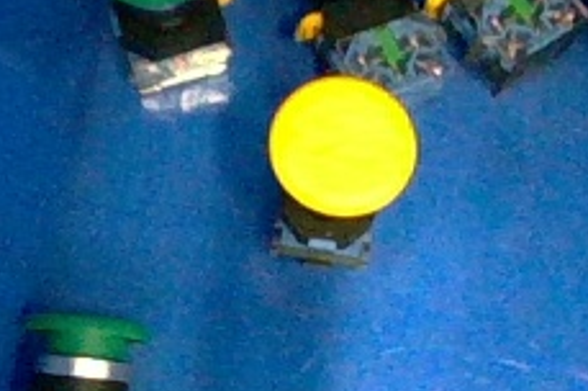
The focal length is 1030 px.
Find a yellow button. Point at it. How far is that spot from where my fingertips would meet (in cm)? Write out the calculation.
Where the fingertips would meet: pixel (290, 323), depth: about 10.2 cm
Yellow button: pixel (340, 137), depth: about 26.5 cm
Ahead = object depth - fingertip depth = 26.5 - 10.2 = 16.3 cm
Right of the fingertips: about 2.7 cm
Down from the fingertips: about -1.4 cm
Distance = sqrt(ahead^2 + right^2 + down^2) = sqrt(16.3^2 + 2.7^2 + (-1.4)^2) = 16.6 cm
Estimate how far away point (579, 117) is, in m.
0.339
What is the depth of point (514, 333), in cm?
31.1
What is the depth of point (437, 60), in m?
0.327
